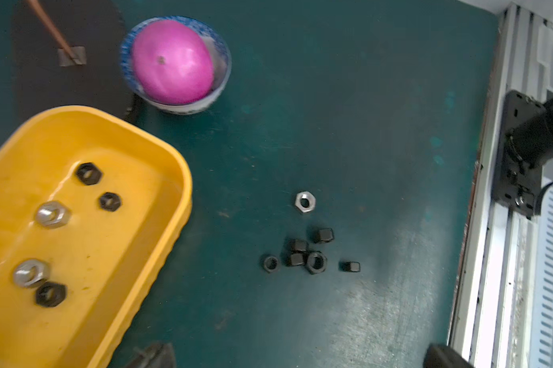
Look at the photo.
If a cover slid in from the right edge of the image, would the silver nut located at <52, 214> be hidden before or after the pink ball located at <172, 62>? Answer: After.
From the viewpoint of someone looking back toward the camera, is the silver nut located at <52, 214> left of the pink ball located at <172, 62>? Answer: No.
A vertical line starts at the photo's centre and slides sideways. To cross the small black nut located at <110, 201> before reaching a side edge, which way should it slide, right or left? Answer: Left.
